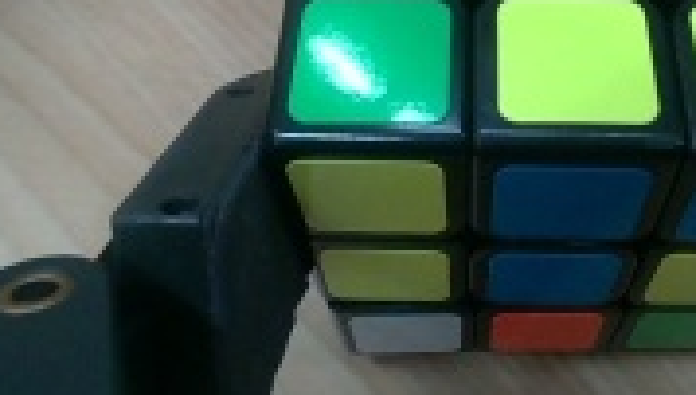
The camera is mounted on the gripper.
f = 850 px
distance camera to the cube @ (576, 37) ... 2.8 in
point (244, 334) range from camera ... 2.9 in
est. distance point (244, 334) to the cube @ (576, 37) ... 1.5 in
